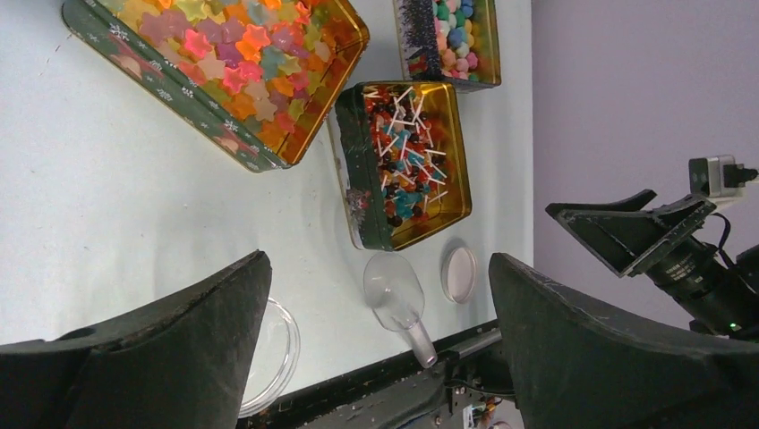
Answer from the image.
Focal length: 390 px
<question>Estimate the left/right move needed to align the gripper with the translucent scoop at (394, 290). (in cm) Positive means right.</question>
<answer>1.7</answer>
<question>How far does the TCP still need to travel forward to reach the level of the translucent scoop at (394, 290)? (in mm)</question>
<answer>143</answer>
